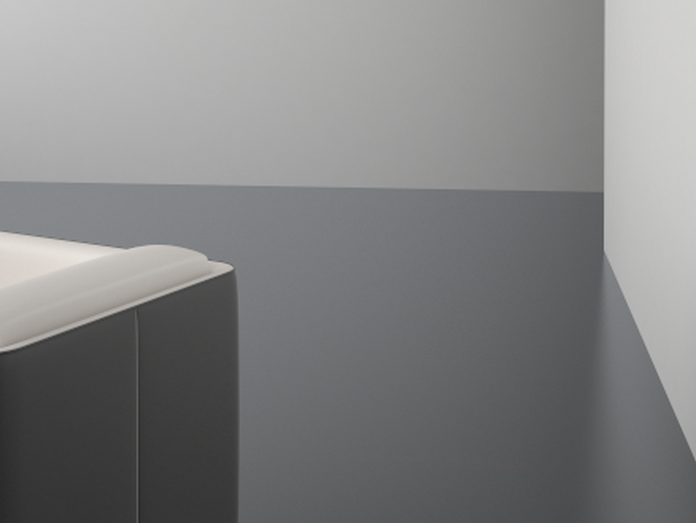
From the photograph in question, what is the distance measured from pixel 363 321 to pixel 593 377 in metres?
0.93

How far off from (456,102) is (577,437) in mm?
3772

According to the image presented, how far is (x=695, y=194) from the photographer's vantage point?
367cm

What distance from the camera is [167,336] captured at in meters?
2.75

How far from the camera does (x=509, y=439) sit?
3.93 m

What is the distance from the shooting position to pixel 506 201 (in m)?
7.27

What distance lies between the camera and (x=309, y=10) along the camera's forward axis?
7.44 meters

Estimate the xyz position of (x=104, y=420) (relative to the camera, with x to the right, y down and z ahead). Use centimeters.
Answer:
(-44, 28, 261)

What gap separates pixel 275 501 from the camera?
3522mm

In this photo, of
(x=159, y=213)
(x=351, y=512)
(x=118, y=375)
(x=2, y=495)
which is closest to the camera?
(x=2, y=495)

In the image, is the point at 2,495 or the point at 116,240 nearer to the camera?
the point at 2,495

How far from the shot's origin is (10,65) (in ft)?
25.1

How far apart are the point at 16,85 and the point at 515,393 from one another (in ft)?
14.1

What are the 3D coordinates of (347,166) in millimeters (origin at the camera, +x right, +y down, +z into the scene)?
(-4, -510, 7616)

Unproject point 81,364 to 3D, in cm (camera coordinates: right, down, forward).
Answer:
(-47, 18, 254)

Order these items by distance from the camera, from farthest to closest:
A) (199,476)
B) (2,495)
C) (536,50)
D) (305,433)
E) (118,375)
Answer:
(536,50) > (305,433) > (199,476) > (118,375) > (2,495)

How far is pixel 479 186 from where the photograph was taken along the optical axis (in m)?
7.58

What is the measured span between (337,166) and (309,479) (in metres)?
4.10

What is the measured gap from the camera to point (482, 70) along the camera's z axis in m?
7.44

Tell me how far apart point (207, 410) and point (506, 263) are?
318 cm

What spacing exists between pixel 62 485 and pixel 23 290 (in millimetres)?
344

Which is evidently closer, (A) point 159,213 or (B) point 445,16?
(A) point 159,213

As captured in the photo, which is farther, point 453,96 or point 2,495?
point 453,96
